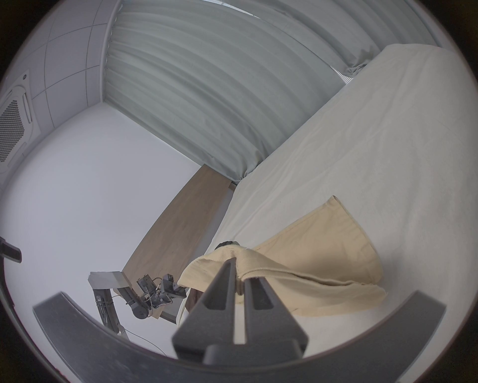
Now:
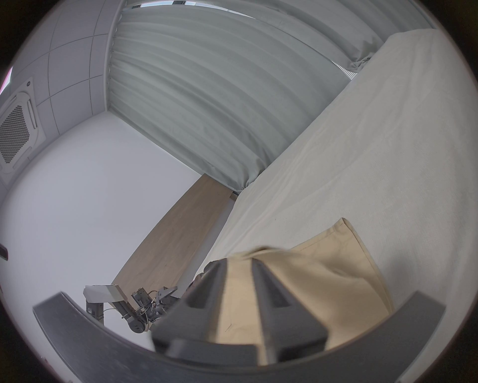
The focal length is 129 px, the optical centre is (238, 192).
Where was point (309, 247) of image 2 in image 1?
[311, 217]
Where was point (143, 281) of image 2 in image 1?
[151, 269]
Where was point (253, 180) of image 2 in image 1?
[252, 171]
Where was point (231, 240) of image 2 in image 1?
[237, 224]
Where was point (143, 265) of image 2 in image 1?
[150, 253]
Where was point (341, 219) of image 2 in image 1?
[332, 196]
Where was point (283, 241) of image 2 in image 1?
[289, 217]
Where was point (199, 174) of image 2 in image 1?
[198, 165]
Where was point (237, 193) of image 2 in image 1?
[235, 183]
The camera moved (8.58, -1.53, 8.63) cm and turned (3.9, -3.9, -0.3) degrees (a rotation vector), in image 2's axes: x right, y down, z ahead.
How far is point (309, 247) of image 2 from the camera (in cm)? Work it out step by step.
Match in image 1: (311, 217)
Lens distortion: too large to triangulate
Estimated depth ~ 22.8 cm
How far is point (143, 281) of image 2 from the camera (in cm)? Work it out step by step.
Match in image 1: (151, 269)
Lens distortion: too large to triangulate
Estimated depth ~ 66.8 cm
